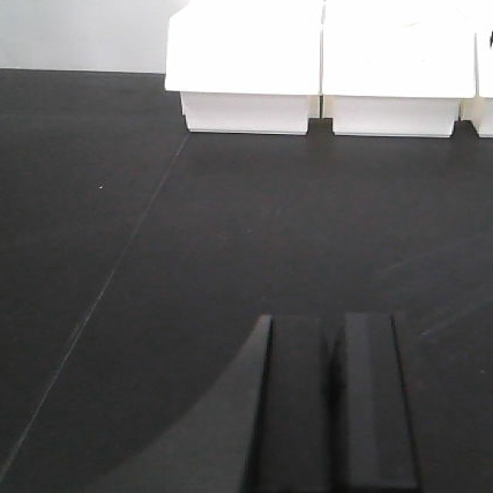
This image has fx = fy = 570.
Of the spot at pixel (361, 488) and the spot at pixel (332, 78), the spot at pixel (332, 78) is lower.
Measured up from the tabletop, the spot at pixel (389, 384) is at 171 millimeters.
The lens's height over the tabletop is 238 millimeters.
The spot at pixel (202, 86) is 55 millimeters above the tabletop.
